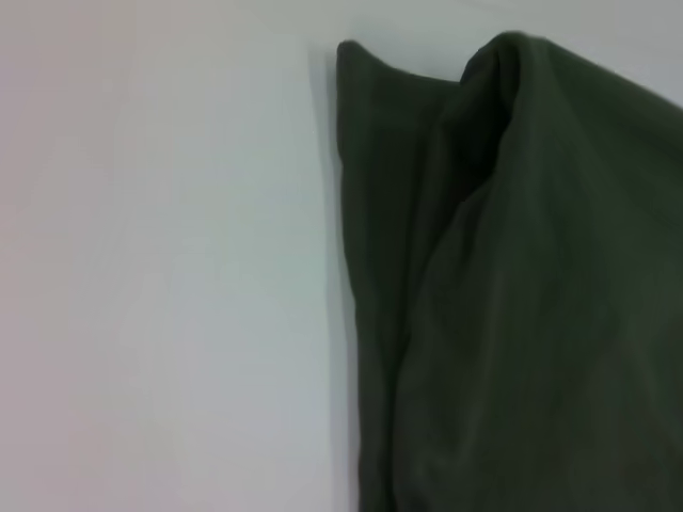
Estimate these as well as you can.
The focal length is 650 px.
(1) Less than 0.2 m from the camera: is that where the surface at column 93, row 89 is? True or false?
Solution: False
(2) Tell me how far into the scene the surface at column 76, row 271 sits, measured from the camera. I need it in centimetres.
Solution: 22.0 cm from the camera.
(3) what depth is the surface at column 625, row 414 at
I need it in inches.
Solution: About 10.2 in.
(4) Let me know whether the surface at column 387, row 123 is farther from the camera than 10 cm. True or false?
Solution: True
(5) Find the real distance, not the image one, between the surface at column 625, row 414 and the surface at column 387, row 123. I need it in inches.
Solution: About 6.2 in apart.
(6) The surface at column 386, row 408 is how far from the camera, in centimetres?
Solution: I'd estimate 23.4 cm.
